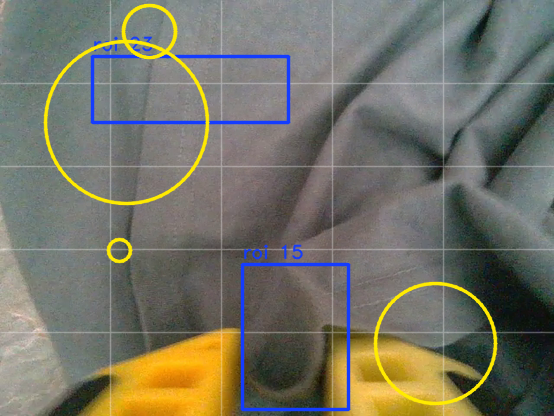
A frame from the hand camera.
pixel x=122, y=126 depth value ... 0.13 m
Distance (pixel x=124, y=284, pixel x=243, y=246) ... 0.05 m
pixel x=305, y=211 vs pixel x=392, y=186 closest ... pixel x=305, y=211
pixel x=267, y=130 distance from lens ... 0.15 m
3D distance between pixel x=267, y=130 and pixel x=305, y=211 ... 0.04 m
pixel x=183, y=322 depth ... 0.13 m
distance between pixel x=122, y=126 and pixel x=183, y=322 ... 0.08 m
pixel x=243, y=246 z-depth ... 0.14 m
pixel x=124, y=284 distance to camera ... 0.12 m
